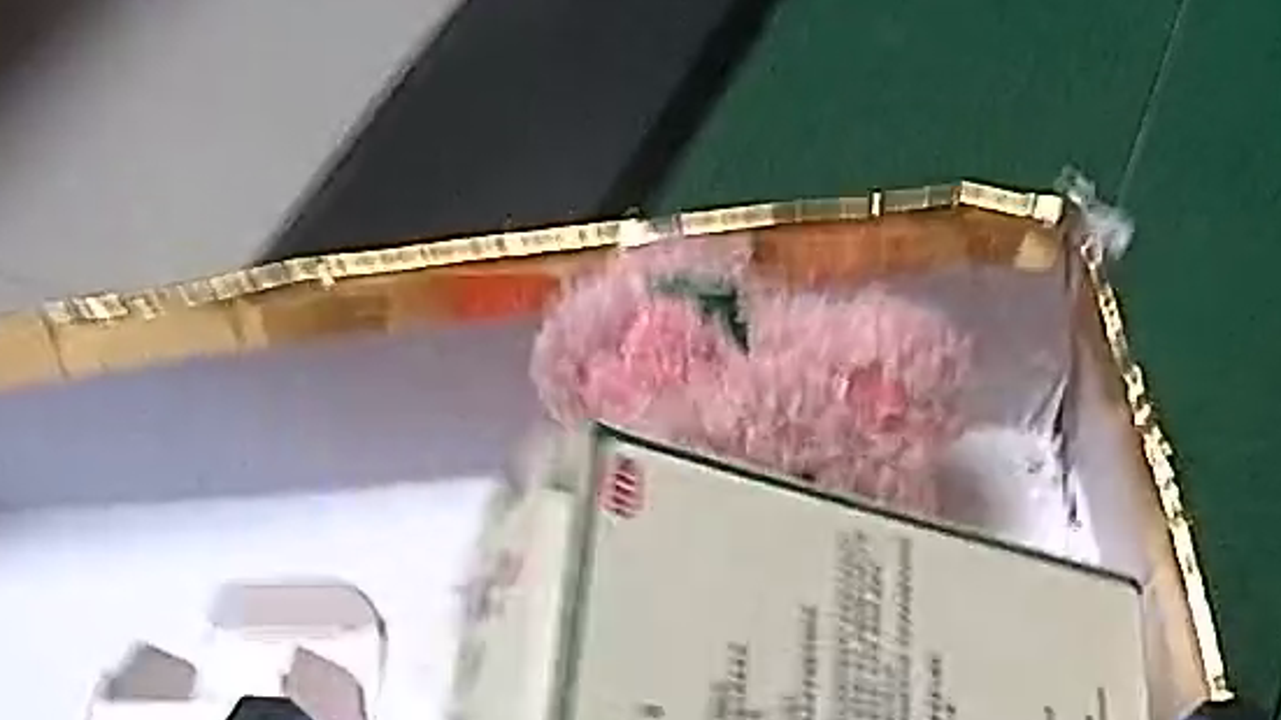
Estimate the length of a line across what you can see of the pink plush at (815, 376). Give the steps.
Actual size ≈ 5.6 cm
Endpoints: (553, 307), (962, 415)
Size in the image = √((962 - 553)² + (415 - 307)²) = 423 px
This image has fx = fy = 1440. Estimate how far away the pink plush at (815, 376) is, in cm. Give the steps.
Distance from the camera = focal length · actual size / size in the image = 1440 · 5.6 / 423 = 19.1 cm
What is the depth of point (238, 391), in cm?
20.9
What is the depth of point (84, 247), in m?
1.474
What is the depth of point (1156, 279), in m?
0.242
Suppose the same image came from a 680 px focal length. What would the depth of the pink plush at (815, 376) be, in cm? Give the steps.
Distance from the camera = focal length · actual size / size in the image = 680 · 5.6 / 423 = 9.0 cm
